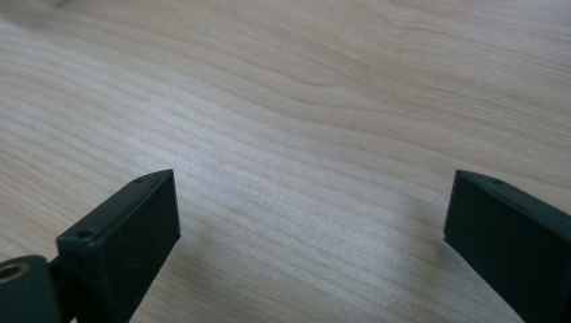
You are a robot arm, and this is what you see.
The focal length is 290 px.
**Question:** From the viewpoint of this shot, is the point at (85,67) under 10 centimeters away? Return a boolean.
**Answer:** false

**Question:** I want to know how far the point at (185,306) is from the camera. Answer in centimeters.
**Answer:** 9.7 centimeters from the camera.

**Question:** Measured from the camera, is the point at (401,112) farther than the point at (221,18)? Return a boolean.
**Answer:** false

**Question:** How far away from the viewer does the point at (125,269) sit (centimeters)?
**Answer:** Close to 6.3 centimeters.

**Question:** Less than 8 centimeters between the lens and the point at (186,299)? Return a boolean.
**Answer:** false

**Question:** What's the camera's distance to the point at (23,290) (centimeters)?
**Answer:** About 4.9 centimeters.

